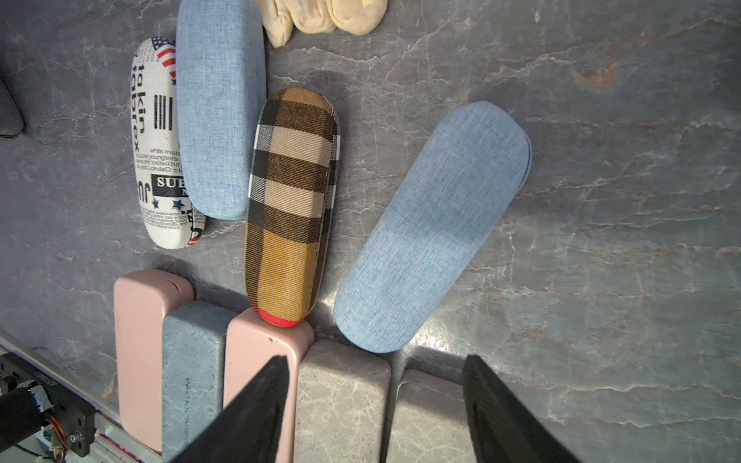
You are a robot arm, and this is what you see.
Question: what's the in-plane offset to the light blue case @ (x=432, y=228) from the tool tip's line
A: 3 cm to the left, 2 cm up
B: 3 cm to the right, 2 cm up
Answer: B

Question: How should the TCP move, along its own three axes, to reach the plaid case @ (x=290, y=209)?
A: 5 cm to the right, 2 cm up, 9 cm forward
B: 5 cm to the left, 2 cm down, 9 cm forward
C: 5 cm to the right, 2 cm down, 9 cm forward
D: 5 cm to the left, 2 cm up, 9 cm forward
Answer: D

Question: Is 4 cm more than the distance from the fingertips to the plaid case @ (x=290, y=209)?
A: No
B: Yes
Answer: A

